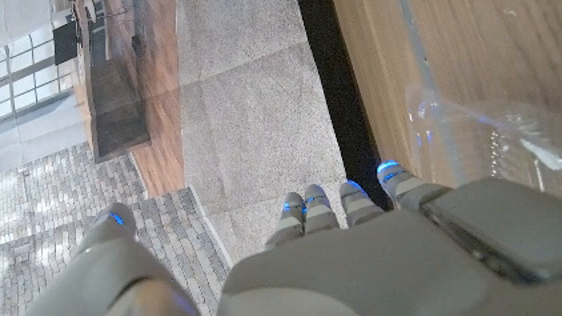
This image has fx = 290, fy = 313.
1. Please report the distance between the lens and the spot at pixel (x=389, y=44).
The spot at pixel (x=389, y=44) sits about 32.9 centimetres away.
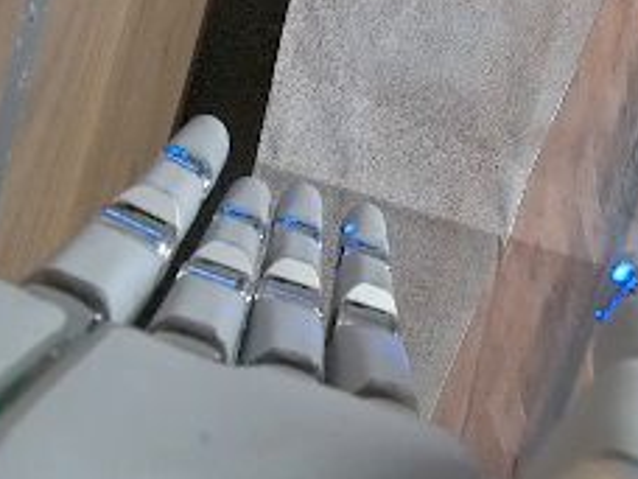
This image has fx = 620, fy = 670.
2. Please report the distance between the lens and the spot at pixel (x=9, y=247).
The spot at pixel (x=9, y=247) sits about 28.1 centimetres away.
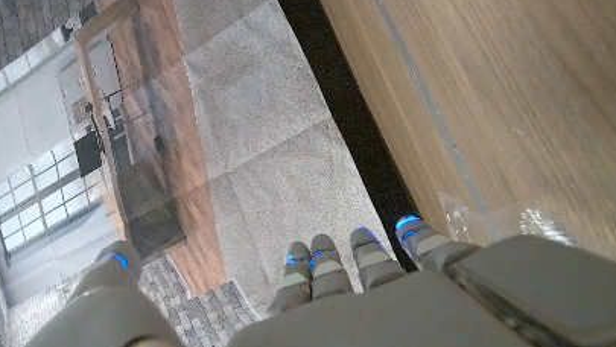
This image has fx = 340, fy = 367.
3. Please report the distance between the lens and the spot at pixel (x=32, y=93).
The spot at pixel (x=32, y=93) sits about 66.3 centimetres away.
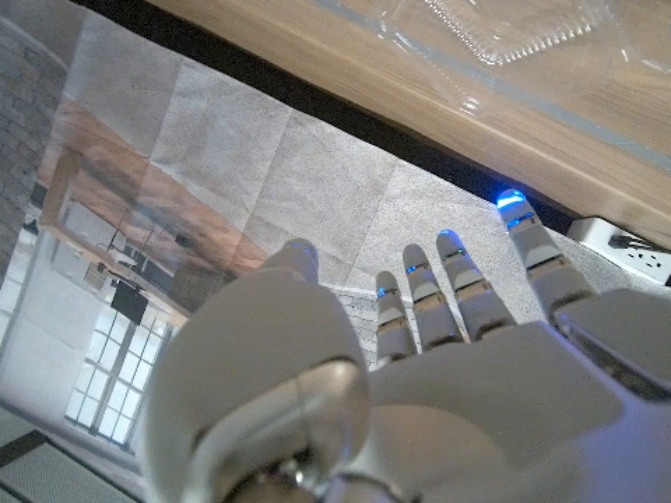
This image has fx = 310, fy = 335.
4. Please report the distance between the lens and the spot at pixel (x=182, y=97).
The spot at pixel (x=182, y=97) sits about 63.1 centimetres away.
